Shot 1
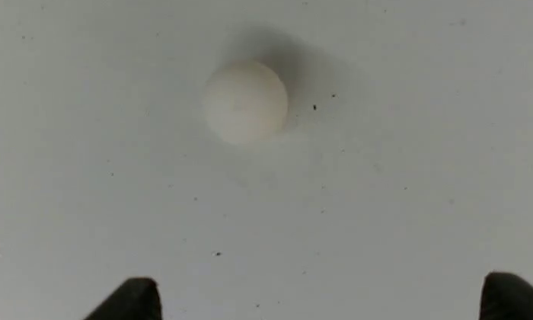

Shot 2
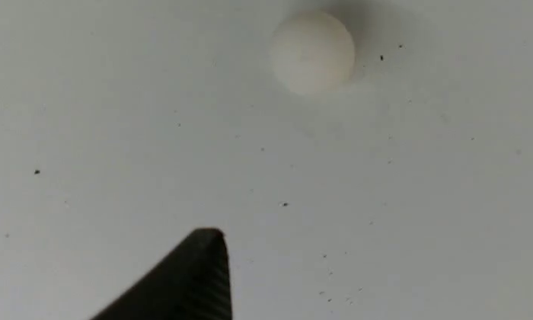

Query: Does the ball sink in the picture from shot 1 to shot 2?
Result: no
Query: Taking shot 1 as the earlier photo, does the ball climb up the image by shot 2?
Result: yes
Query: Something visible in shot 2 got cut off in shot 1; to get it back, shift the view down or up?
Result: down
